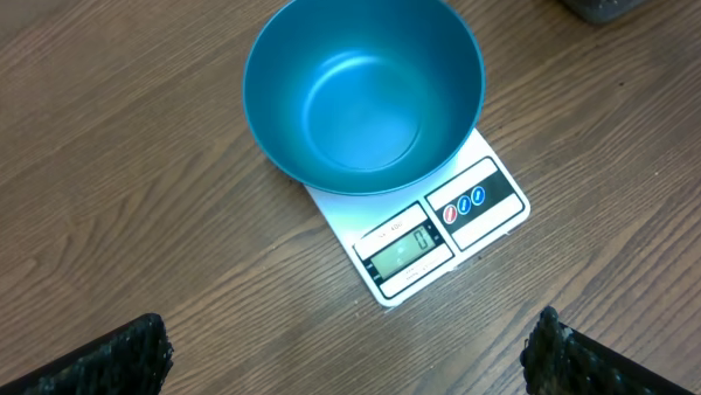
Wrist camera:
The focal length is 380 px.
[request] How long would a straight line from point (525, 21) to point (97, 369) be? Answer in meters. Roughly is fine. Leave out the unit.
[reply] 0.43
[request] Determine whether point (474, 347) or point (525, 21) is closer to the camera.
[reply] point (474, 347)
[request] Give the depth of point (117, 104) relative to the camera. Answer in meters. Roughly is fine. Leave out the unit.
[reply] 0.40
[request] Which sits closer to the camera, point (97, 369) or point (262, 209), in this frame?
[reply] point (97, 369)
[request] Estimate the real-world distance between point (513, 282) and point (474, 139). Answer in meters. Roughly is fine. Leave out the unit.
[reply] 0.13
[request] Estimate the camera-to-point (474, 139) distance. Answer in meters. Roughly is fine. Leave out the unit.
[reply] 0.33
